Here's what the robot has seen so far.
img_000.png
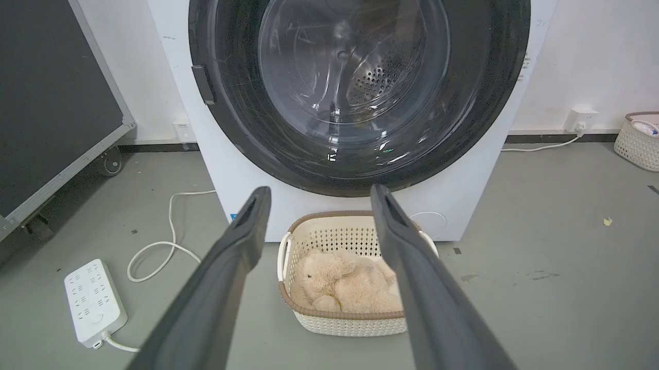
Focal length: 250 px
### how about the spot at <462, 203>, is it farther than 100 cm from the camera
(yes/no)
No.

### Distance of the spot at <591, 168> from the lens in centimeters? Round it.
93 cm.

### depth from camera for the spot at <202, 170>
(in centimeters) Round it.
104 cm.

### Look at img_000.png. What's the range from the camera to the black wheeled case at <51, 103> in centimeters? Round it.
76 cm.

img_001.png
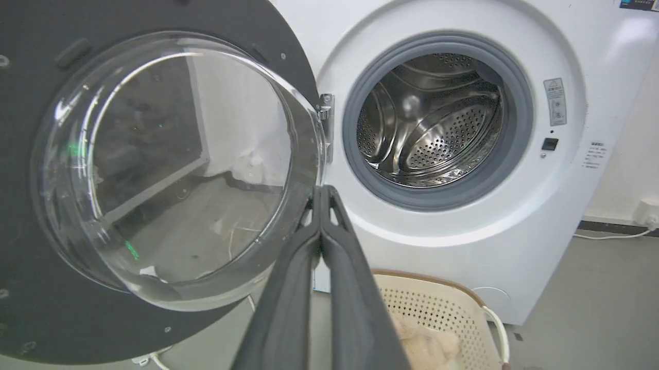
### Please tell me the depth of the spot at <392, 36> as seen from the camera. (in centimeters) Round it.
43 cm.

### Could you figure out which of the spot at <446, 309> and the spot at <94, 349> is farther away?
The spot at <446, 309>.

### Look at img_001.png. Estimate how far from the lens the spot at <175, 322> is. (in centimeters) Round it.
32 cm.

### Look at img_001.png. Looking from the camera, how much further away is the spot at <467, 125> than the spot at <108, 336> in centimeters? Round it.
50 cm.

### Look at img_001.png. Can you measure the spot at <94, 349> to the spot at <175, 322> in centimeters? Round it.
8 cm.

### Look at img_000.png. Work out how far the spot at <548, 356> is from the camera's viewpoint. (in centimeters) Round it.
47 cm.

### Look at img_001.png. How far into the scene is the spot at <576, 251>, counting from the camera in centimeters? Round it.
88 cm.

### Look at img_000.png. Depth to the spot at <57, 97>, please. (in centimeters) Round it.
77 cm.

